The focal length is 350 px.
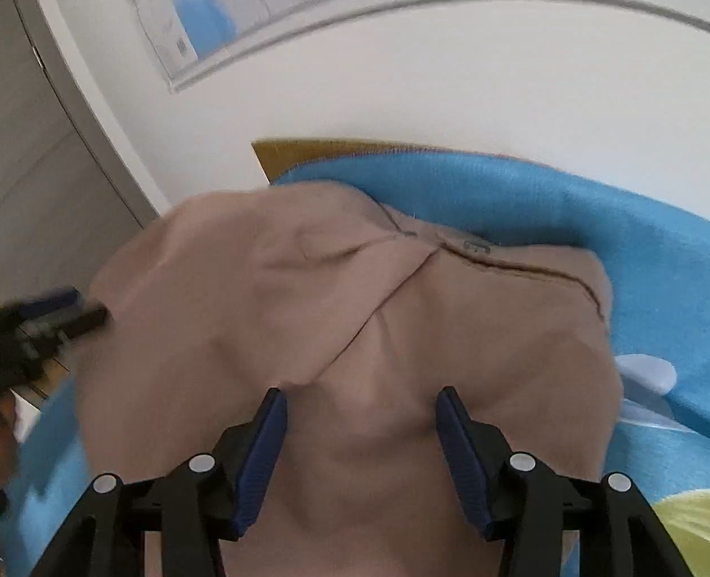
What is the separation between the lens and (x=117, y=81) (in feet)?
1.80

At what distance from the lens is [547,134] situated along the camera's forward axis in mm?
152

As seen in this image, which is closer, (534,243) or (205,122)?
(534,243)

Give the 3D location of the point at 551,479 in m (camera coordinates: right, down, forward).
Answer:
(0.045, 0.042, 0.061)

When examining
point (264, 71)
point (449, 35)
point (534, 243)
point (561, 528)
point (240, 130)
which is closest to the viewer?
point (561, 528)

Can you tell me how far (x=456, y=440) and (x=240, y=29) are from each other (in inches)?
13.22

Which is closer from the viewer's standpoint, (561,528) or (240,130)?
(561,528)

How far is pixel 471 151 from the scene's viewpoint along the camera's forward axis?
19.6cm

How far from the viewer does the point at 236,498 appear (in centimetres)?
6.4

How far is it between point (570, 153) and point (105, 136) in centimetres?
119.2

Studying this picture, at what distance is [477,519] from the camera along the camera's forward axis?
6.4cm

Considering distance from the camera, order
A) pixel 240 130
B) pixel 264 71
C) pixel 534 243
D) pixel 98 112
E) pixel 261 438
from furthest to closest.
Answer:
pixel 98 112
pixel 240 130
pixel 264 71
pixel 534 243
pixel 261 438

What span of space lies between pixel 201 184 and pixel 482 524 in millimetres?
710

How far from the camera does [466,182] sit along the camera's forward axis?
0.20 m

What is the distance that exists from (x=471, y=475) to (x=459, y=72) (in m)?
0.19

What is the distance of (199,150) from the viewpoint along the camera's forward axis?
0.51m

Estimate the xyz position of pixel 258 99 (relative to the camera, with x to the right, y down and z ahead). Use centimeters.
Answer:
(-9.5, -19.0, 30.4)

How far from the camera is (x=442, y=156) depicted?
204mm

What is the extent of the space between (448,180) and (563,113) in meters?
0.09

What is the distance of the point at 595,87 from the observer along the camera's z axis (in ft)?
0.37

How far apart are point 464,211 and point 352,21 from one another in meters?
0.14

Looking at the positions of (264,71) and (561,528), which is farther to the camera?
(264,71)

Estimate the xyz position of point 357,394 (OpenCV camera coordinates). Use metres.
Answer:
(0.001, 0.039, 0.125)
